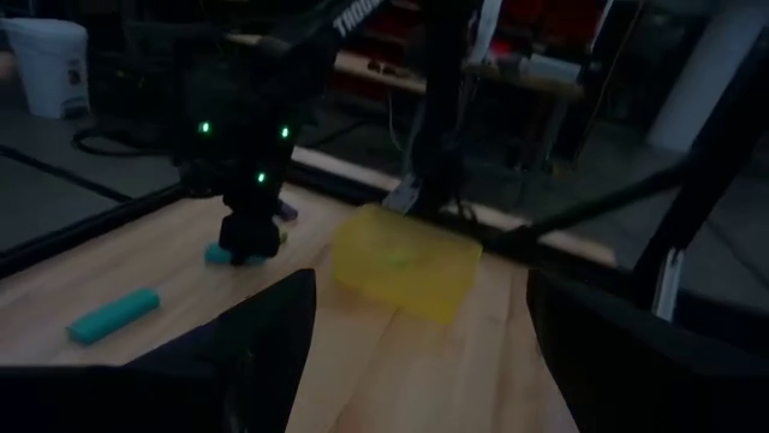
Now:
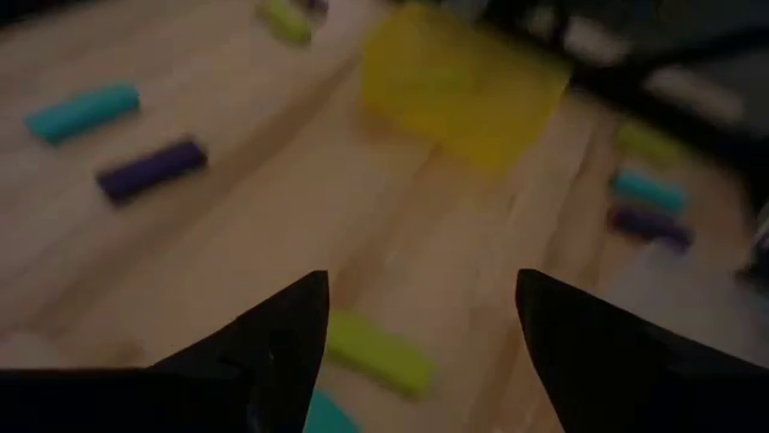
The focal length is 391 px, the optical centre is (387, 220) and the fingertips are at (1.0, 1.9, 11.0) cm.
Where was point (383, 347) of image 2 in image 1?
out of view
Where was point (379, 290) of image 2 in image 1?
out of view
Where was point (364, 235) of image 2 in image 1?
[348, 392]
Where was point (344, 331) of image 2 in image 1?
out of view
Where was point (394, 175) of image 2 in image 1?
[367, 337]
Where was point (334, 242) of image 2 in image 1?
[325, 403]
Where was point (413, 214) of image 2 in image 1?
[386, 369]
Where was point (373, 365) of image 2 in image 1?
out of view
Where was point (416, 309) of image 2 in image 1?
out of view
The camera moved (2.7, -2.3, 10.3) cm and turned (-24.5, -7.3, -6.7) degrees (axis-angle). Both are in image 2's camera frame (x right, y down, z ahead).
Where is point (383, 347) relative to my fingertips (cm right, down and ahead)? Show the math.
Match in image 1: out of view, so can't triangulate
Estimated depth ≈ 25.4 cm
Right of the camera = (x − centre x) × depth / focal length = (383 − 387) × 25.4 / 391 = -0.3 cm
Down from the camera = (y − centre y) × depth / focal length = (347 − 220) × 25.4 / 391 = 8.3 cm
From the fingertips = (right, down, depth) − fingertips = (-0.3, 8.3, 25.4) − (1.0, 1.9, 11.0) = (-1.3, 6.4, 14.4) cm
Between the fingers? no
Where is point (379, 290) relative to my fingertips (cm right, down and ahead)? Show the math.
Match in image 1: out of view, so can't triangulate
Estimated depth ≈ 28.8 cm
Right of the camera = (x − centre x) × depth / focal length = (379 − 387) × 28.8 / 391 = -0.6 cm
Down from the camera = (y − centre y) × depth / focal length = (290 − 220) × 28.8 / 391 = 5.2 cm
From the fingertips = (right, down, depth) − fingertips = (-0.6, 5.2, 28.8) − (1.0, 1.9, 11.0) = (-1.6, 3.3, 17.8) cm
Between the fingers? no
